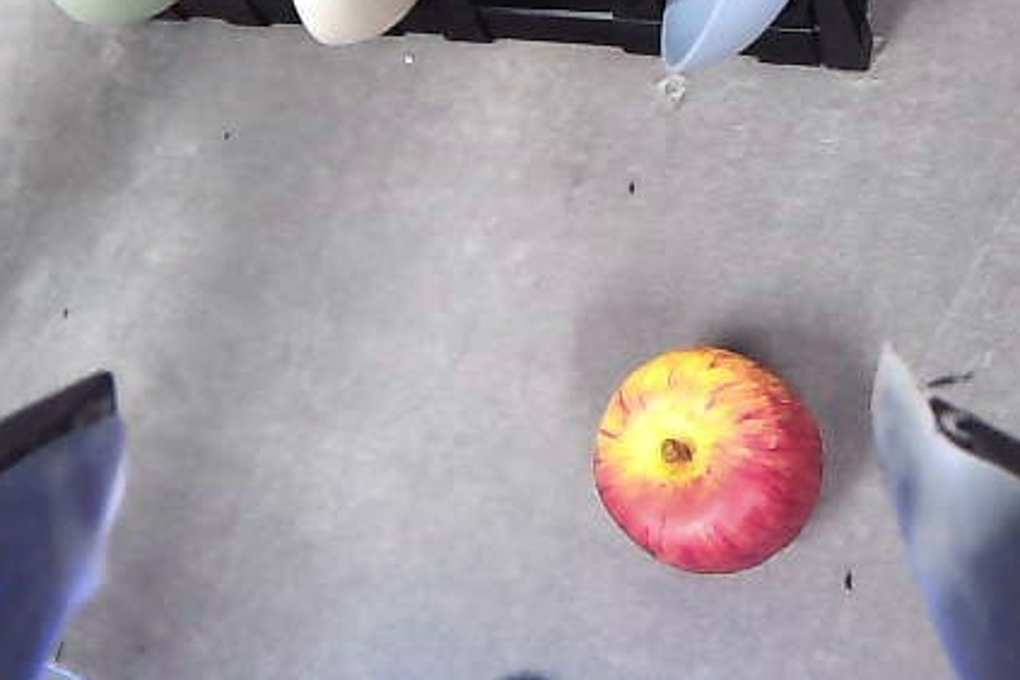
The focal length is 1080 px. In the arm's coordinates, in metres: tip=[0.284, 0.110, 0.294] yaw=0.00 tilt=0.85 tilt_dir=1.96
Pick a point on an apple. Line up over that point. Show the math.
Apple: pixel (710, 449)
Spot straight below the gripper: (827, 567)
Error right in the picture: about -0.023 m
Error up in the picture: about 0.031 m
Picture right, in the arm's axes = (cos(yaw), sin(yaw)) = (cos(0.00), sin(0.00)) = (1.000, 0.000)
Picture up, in the arm's axes = (-sin(yaw), cos(yaw)) = (0.000, 1.000)
Move = error right * picture right + error up * picture up = -0.023 * (1.000, 0.000) + 0.031 * (0.000, 1.000) = (-0.023, 0.031) m
New position = tip + move = (0.284, 0.110) + (-0.023, 0.031) = (0.261, 0.141) m
Distance to move = sqrt((-0.023)^2 + 0.031^2) = 0.039 m
Lined up before moving (within 0.02 m)? 0.039 >= 0.02, so no
